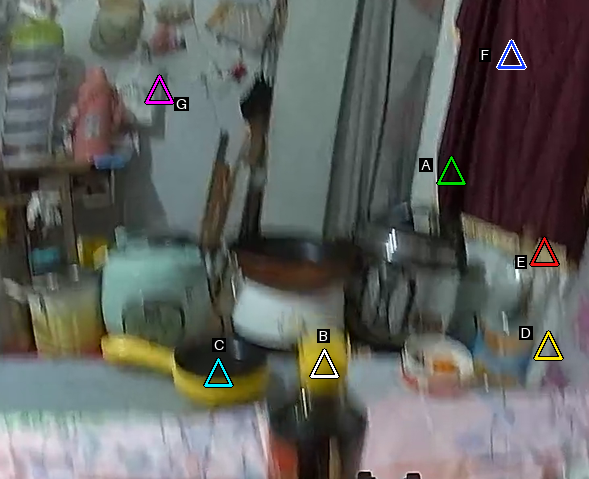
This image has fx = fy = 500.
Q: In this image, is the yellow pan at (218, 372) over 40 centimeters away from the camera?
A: Yes.
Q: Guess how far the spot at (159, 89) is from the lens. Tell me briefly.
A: Roughly 224.4 centimeters.
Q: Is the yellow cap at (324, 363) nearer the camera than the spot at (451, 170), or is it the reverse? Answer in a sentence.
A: That's the yellow cap at (324, 363).
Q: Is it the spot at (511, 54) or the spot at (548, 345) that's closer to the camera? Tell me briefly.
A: Going with the spot at (548, 345).
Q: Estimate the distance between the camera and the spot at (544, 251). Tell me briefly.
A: Depth: 72.2 centimeters.
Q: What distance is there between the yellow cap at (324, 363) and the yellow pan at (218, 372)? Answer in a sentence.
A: My estimate is 44.3 centimeters.
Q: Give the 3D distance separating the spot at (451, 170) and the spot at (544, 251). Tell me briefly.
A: Close to 41.5 centimeters.
